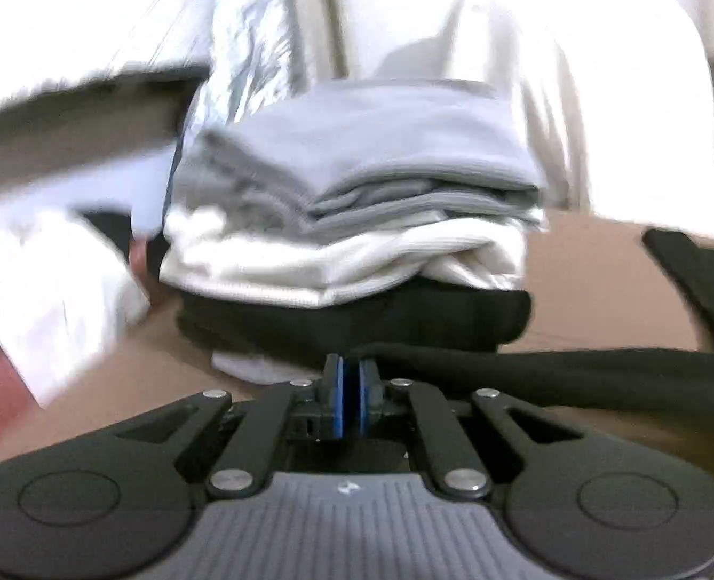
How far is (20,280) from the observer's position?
344 millimetres

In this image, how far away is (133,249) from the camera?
460mm

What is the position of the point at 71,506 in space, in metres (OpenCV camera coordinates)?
(-0.047, 0.036, 0.045)

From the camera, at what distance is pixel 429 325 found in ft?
0.765

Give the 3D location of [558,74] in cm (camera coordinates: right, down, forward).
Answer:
(46.0, -48.0, 71.6)

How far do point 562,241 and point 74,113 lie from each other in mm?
838

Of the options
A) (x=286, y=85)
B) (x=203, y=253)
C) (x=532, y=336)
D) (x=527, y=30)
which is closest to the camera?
(x=203, y=253)

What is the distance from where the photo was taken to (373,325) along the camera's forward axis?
0.240 m

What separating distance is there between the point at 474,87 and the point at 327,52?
865 millimetres

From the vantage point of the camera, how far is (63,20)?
1.246ft

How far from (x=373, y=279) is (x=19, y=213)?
639 millimetres

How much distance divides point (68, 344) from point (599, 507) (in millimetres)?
494

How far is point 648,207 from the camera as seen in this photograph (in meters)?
0.729

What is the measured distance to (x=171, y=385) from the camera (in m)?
0.331

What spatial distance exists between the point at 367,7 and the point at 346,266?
50.96 inches

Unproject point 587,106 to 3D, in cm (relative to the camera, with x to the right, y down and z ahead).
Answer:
(52.0, -40.4, 70.9)

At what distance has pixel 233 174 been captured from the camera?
258 millimetres

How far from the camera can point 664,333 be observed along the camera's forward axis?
0.331 metres

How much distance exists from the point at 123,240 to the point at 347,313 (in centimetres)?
38.8

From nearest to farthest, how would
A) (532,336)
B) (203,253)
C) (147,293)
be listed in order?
(203,253) < (532,336) < (147,293)

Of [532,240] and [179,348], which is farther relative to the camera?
[532,240]

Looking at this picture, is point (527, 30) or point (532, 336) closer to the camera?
point (532, 336)

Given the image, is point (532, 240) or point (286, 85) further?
point (286, 85)
